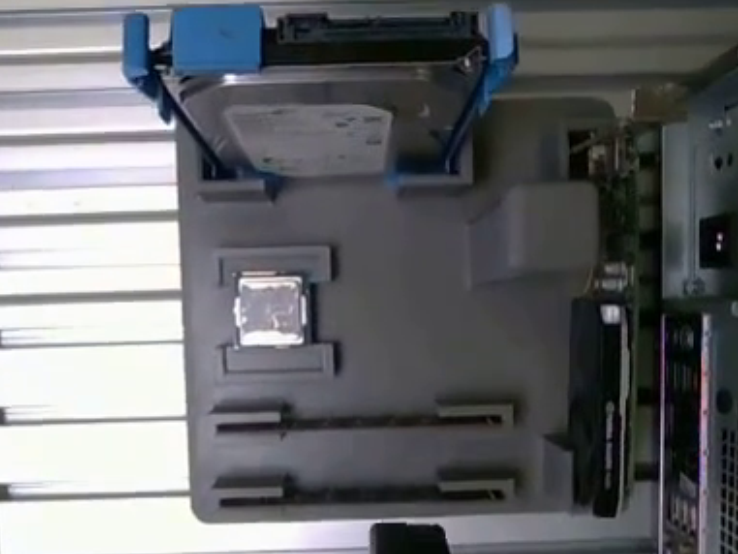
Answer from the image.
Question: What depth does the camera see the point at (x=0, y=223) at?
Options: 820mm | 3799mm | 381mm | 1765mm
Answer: 381mm

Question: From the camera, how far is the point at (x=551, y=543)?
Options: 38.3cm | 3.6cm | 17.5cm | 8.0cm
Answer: 38.3cm

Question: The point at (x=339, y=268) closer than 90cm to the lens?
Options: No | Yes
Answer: Yes

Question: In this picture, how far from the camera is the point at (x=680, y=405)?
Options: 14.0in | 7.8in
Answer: 14.0in

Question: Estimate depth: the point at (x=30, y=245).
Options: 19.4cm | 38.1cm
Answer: 38.1cm

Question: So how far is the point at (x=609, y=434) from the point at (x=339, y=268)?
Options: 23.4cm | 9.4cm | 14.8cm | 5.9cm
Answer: 14.8cm

